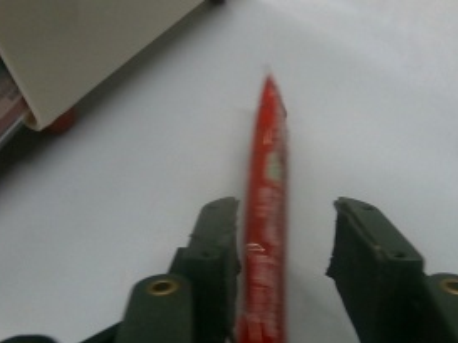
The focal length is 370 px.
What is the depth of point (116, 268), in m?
0.122
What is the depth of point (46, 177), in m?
0.139
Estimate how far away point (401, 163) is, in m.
0.158
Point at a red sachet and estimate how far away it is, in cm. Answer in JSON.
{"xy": [264, 227], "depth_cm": 10.1}
